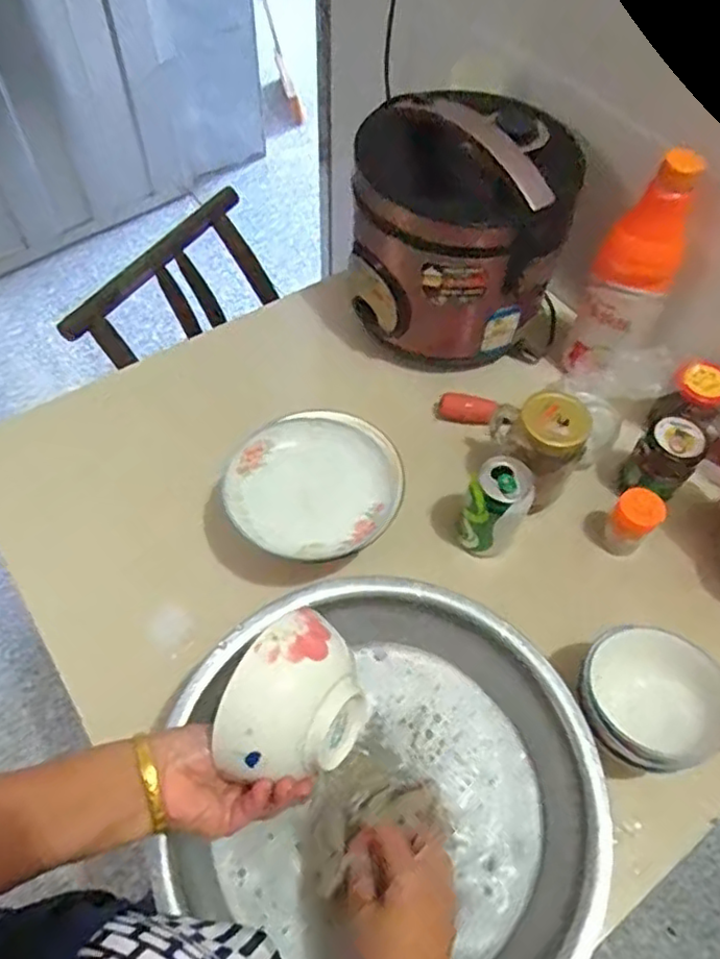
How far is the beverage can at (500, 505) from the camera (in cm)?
71.1
